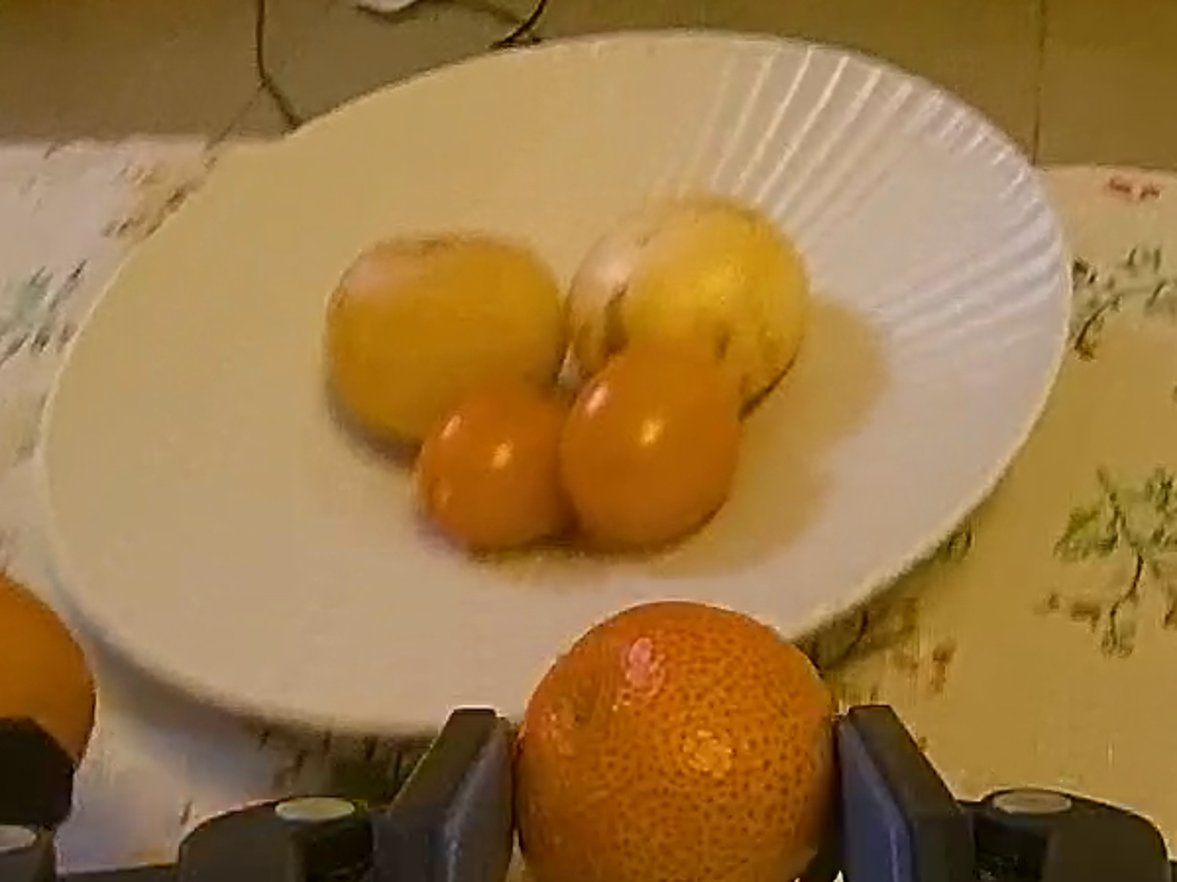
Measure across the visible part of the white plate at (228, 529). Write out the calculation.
Actual size ≈ 20.4 cm
Edges: (47, 504), (1061, 235)
Size in the image = √((1061 − 47)² + (504 − 235)²) = 1049 px
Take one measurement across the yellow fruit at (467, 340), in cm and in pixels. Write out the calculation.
Actual size ≈ 4.9 cm
Edges: (325, 340), (562, 340)
Size in the image = 562 − 325 = 237 px
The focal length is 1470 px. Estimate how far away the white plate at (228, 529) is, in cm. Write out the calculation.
Distance = focal length × actual size / size in the image = 1470 × 20.4 / 1049 = 28.6 cm
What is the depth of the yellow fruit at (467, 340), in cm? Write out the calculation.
Distance = focal length × actual size / size in the image = 1470 × 4.9 / 237 = 30.4 cm
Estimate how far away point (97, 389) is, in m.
0.297
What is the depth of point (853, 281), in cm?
30.6
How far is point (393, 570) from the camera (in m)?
0.275
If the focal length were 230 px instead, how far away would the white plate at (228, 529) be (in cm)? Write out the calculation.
Distance = focal length × actual size / size in the image = 230 × 20.4 / 1049 = 4.5 cm
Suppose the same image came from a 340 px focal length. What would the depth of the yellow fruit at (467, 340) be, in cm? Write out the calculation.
Distance = focal length × actual size / size in the image = 340 × 4.9 / 237 = 7.0 cm
